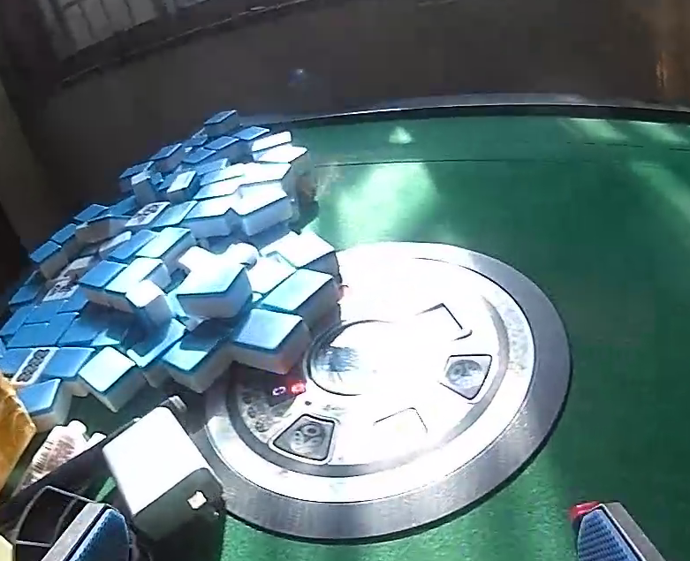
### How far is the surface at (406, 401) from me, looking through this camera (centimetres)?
27.7 cm

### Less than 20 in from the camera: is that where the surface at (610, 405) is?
Yes

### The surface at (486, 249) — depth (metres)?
0.375 m

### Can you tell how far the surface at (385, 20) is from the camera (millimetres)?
1242 mm

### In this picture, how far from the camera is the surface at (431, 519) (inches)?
8.6 in

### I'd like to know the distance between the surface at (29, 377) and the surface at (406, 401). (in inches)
11.0 in

